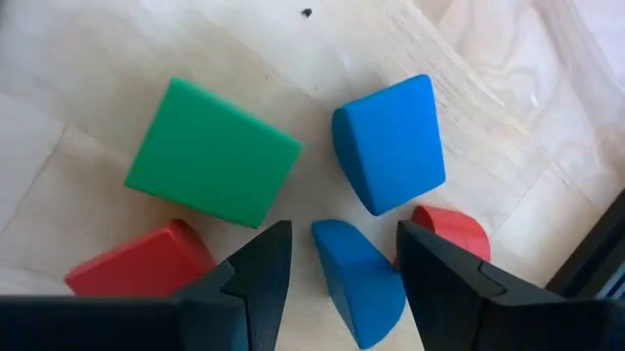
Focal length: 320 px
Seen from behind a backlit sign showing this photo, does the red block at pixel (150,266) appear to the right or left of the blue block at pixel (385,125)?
right
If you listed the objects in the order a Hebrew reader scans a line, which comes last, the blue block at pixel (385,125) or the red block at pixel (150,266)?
the red block
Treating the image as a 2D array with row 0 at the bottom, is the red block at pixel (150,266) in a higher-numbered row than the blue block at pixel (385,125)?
no
